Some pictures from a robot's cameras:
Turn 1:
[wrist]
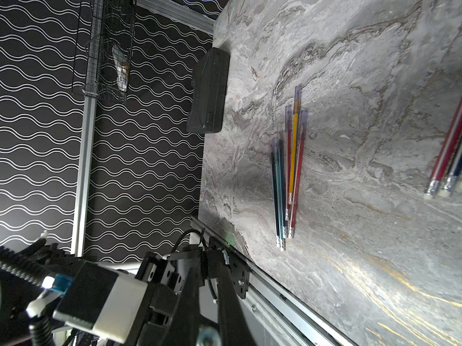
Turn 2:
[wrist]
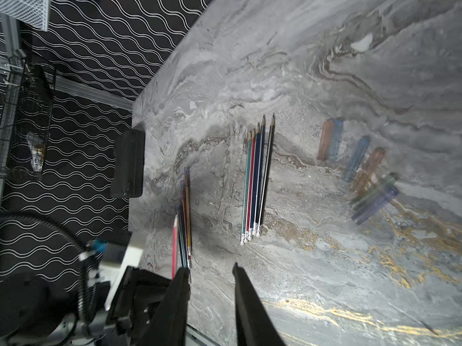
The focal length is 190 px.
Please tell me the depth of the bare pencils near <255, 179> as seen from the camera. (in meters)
Estimated at 0.336 m.
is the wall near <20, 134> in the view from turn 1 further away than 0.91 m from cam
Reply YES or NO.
NO
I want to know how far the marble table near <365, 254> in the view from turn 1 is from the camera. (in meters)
0.252 m from the camera.
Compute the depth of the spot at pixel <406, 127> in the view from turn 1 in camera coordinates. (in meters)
Roughly 0.227 m.
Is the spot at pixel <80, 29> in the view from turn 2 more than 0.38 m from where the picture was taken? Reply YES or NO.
YES
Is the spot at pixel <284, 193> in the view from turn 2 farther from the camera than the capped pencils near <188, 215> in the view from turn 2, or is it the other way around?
The farther one is the capped pencils near <188, 215> in the view from turn 2.
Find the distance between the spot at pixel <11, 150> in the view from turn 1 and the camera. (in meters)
0.493 m, roughly.
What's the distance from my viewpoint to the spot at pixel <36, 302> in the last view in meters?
Close to 0.200 m.
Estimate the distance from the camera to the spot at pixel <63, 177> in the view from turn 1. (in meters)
0.557 m from the camera.
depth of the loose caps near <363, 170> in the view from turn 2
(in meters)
About 0.234 m from the camera.
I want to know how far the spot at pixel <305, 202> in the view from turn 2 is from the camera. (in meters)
About 0.276 m.
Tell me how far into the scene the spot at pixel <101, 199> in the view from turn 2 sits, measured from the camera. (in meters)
It's 0.746 m away.
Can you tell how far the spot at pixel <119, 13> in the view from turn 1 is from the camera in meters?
The depth is 0.614 m.
